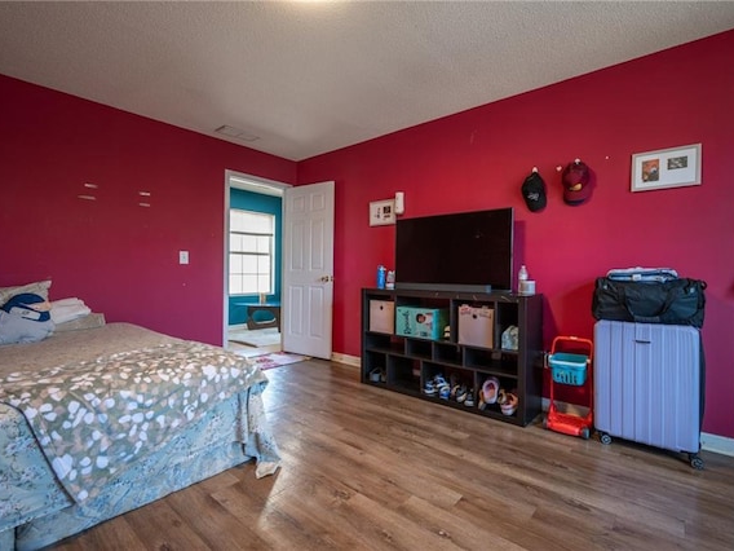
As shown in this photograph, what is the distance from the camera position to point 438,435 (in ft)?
7.71

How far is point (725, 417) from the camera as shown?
2098mm

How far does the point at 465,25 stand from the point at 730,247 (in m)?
2.01

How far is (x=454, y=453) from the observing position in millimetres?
2110

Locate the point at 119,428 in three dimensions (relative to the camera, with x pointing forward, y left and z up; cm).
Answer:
(148, 97, -60)

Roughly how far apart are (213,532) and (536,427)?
203 centimetres

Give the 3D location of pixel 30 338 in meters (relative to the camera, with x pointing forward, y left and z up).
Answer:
(2.25, 2.00, -0.37)

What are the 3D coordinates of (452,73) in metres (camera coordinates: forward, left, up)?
(2.61, -0.61, 1.44)

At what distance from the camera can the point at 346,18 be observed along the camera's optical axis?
206 cm

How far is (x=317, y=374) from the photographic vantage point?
3714 millimetres

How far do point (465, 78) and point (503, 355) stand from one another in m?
2.10

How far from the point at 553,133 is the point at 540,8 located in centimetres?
100

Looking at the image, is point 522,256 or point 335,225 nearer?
point 522,256

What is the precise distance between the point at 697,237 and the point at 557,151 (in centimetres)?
105

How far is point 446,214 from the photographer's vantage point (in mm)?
3238

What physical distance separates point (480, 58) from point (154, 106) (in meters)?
2.72

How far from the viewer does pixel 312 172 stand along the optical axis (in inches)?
181

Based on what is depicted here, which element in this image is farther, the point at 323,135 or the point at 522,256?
the point at 323,135

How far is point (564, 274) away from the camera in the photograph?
8.87 ft

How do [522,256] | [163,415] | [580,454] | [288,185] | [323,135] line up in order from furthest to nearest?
[288,185] → [323,135] → [522,256] → [580,454] → [163,415]

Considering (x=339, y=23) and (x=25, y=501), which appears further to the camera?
(x=339, y=23)

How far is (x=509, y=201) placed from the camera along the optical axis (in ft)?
9.80

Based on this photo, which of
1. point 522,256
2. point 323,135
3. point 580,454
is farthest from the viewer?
point 323,135
